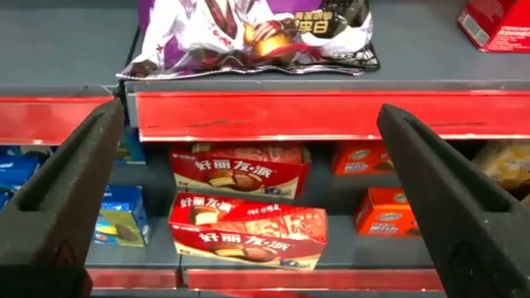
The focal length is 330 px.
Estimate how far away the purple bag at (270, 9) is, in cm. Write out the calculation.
True size ≈ 15.5 cm
Edge pixels: (139, 9), (368, 9)
Size in pixels = 368 - 139 = 229 px
Distance = focal length * true size / size in pixels = 330 * 15.5 / 229 = 22.3 cm
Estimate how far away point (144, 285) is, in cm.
55.6
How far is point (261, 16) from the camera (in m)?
0.211
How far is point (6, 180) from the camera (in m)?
0.500
